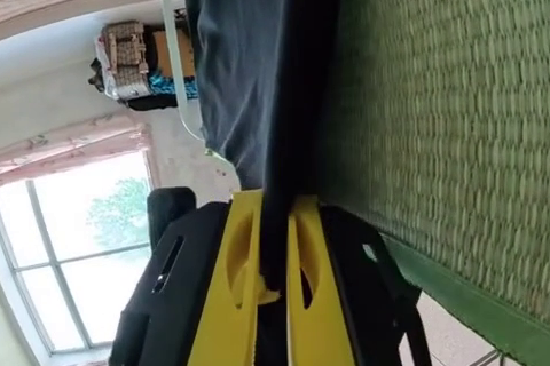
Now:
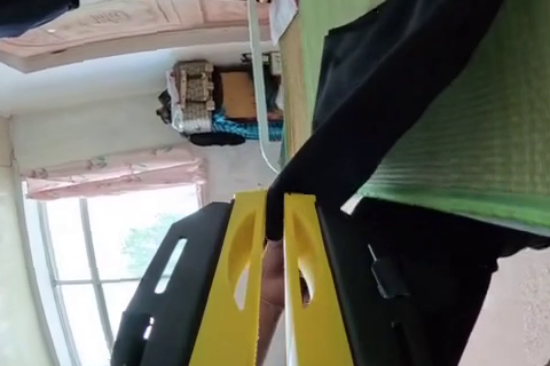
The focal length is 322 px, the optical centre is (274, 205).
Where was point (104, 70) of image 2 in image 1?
[31, 44]
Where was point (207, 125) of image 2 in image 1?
[144, 88]
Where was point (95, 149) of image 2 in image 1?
[34, 127]
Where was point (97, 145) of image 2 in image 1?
[36, 123]
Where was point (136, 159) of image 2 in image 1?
[77, 132]
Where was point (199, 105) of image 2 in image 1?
[132, 69]
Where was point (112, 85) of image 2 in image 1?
[43, 58]
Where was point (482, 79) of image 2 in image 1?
[365, 26]
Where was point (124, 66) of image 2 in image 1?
[50, 37]
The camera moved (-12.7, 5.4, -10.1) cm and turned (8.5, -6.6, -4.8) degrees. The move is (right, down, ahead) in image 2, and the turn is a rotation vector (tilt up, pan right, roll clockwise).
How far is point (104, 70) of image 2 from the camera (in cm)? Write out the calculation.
Same point in image 1: (31, 44)
Lens distortion: too large to triangulate
Depth ≈ 247.2 cm
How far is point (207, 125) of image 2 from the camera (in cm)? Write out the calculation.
Same point in image 1: (144, 88)
Lens distortion: too large to triangulate
Depth ≈ 280.3 cm
